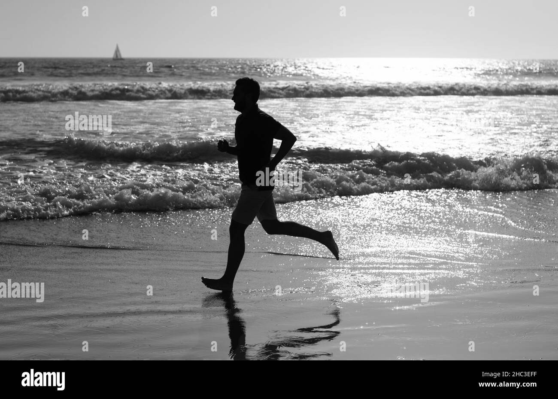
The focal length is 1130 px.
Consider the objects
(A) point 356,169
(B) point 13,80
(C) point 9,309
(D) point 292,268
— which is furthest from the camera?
(B) point 13,80

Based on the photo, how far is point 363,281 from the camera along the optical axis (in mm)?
10531

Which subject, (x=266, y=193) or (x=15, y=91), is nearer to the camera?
(x=266, y=193)

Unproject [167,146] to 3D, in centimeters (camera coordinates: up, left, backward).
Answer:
(111, 235, -2373)

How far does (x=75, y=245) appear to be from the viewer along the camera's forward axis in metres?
13.1

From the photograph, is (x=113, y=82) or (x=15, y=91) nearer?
(x=15, y=91)

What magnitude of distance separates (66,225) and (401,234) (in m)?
4.44

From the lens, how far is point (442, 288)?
1012 centimetres

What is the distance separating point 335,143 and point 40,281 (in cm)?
1616

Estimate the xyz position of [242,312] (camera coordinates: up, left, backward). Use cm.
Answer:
(-89, 29, -893)

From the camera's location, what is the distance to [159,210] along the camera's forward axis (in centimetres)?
1675

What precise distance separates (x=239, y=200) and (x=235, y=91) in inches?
40.7

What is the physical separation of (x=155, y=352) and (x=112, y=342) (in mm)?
480

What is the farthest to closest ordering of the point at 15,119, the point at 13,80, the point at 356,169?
the point at 13,80
the point at 15,119
the point at 356,169

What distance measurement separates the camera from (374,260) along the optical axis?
1198 centimetres

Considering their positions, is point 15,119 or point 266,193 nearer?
point 266,193

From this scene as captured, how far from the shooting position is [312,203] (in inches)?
706

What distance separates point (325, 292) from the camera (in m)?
9.94

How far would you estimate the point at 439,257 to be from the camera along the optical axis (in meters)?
12.2

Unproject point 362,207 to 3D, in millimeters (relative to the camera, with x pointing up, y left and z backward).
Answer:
(-119, -1285, -17344)

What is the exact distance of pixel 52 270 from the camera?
443 inches

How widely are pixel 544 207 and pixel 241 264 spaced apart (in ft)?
24.3

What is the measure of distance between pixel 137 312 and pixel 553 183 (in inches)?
539
